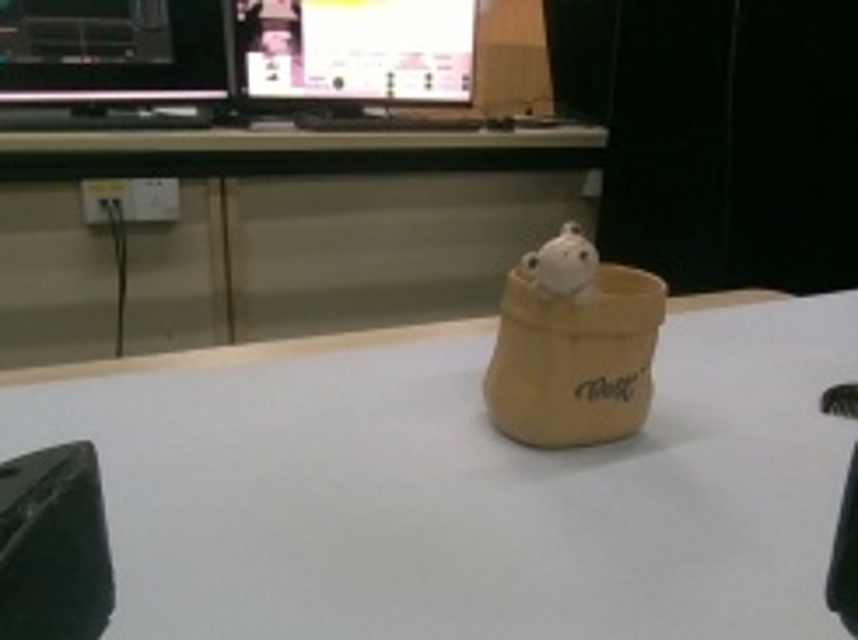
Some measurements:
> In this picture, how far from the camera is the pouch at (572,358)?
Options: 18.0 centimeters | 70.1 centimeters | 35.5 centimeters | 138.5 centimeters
35.5 centimeters
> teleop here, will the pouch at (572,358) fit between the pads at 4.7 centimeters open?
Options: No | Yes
No
